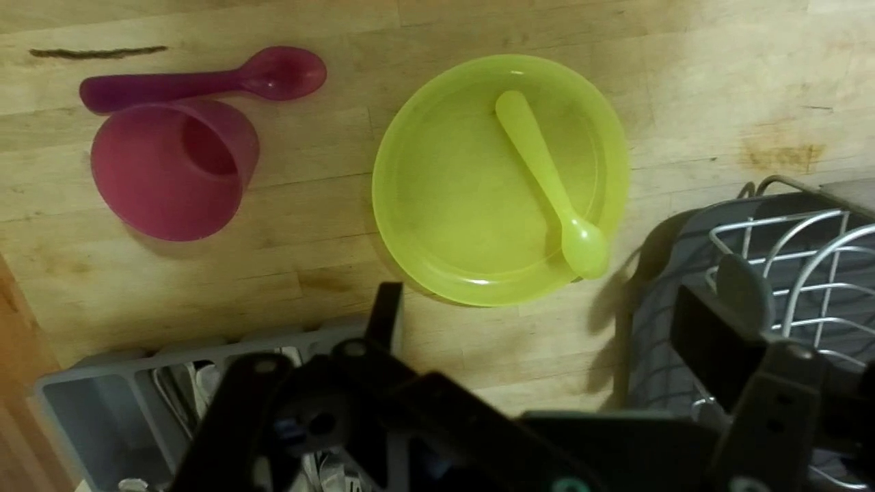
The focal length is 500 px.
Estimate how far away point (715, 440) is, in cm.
8.8
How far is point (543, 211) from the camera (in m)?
0.386
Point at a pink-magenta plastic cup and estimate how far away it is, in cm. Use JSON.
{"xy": [174, 149], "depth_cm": 33.6}
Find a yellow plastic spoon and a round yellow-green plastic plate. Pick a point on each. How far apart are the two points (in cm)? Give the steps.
Yellow plastic spoon: pixel (584, 243), depth ≈ 37.3 cm
Round yellow-green plastic plate: pixel (466, 216), depth ≈ 38.2 cm
Gap across the image ≈ 9.0 cm
Depth gap = 38.2 - 37.3 = 0.9 cm
Distance = √(gap across the image² + depth gap²) = √(9.0² + 0.9²) = 9.0 cm
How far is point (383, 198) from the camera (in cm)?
35.7
